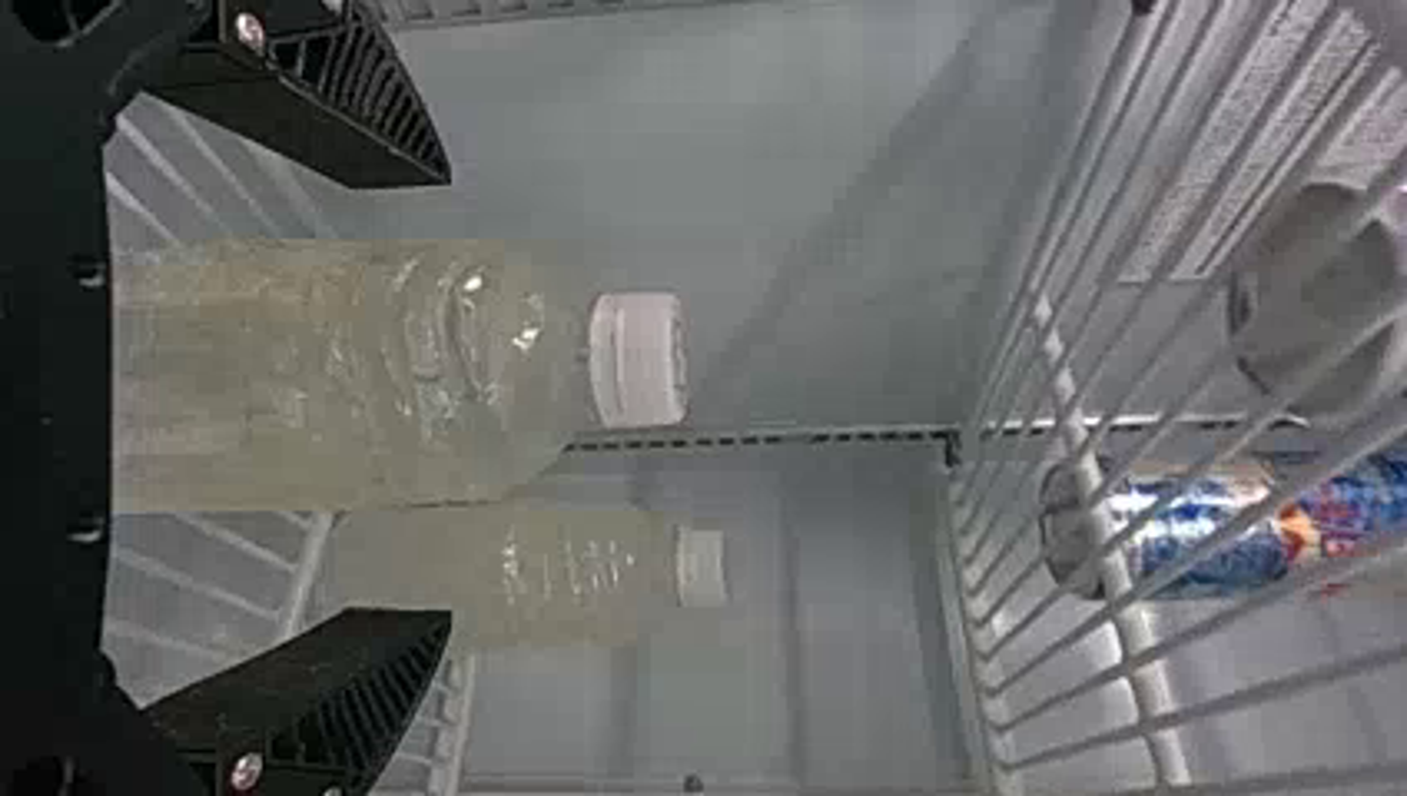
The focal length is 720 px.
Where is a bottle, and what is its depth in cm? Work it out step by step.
Position in the image: (353, 373)
Opposite edges: (401, 243), (401, 502)
Apparent size = 502 - 243 = 259 px
Physical size: about 5.5 cm
Distance from the camera = focal length * physical size / apparent size = 720 * 5.5 / 259 = 15.3 cm
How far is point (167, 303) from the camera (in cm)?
15.0
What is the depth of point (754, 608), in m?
0.422
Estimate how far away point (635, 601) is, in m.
0.266
